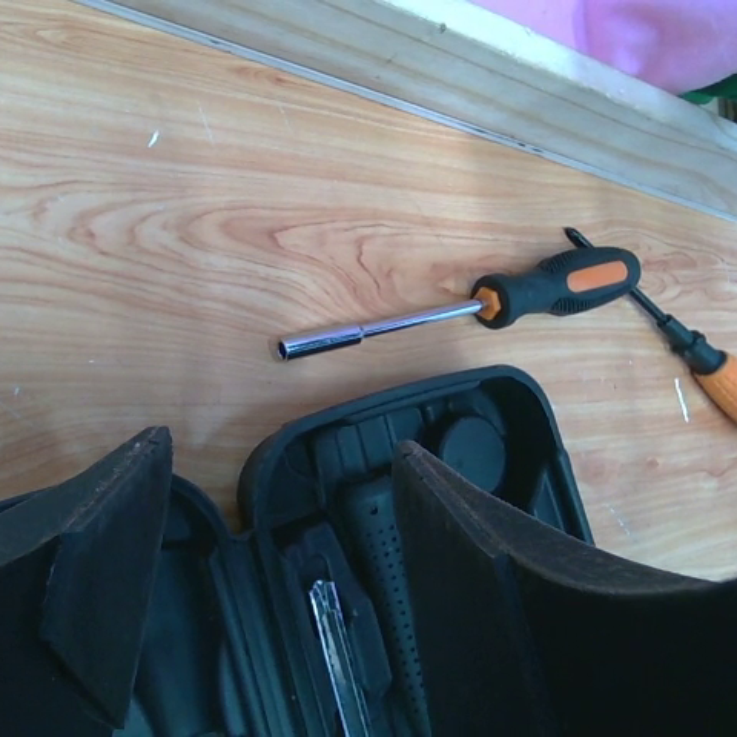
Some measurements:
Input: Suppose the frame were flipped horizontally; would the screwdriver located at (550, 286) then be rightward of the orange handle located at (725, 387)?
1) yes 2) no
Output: 1)
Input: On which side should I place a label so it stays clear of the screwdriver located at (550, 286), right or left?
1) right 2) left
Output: 2)
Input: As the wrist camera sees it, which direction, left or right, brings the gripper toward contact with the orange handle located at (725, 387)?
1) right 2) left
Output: 1)
